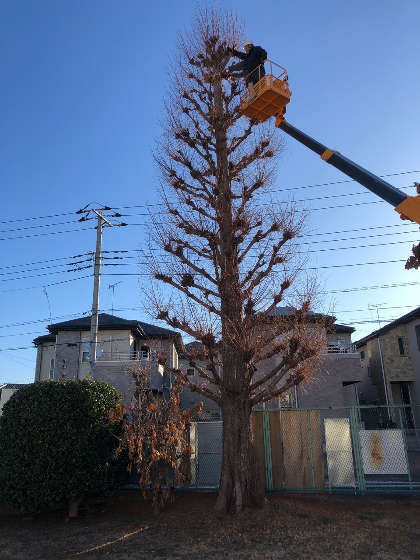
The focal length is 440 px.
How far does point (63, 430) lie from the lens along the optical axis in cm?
890

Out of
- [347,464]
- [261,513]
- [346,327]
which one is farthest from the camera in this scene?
[346,327]

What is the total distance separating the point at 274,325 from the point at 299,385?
234cm

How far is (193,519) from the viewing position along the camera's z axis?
8.52 m

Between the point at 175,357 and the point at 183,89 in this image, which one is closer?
the point at 183,89

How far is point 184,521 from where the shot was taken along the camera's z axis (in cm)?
850

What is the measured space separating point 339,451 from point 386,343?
615 inches

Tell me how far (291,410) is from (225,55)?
9157 mm

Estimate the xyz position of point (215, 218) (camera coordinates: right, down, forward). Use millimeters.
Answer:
(124, -1399, 9969)

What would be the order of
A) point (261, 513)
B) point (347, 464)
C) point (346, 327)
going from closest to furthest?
point (261, 513) < point (347, 464) < point (346, 327)

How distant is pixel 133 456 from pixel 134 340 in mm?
13893

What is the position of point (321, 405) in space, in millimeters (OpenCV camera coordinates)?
(5184, 5833, 20312)

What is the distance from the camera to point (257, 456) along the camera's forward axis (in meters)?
10.3

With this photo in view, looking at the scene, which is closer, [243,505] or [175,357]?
[243,505]

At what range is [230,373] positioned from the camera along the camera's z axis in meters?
9.09

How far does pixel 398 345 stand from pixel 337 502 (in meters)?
16.6

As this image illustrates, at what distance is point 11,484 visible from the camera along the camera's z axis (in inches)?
341

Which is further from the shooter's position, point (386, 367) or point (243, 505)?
point (386, 367)

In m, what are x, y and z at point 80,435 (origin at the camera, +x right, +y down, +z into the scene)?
(-2.65, 3.18, 8.95)

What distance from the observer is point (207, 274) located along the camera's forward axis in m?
9.70

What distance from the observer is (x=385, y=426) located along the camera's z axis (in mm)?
20344

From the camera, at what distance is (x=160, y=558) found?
695cm

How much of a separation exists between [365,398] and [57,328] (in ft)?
61.9
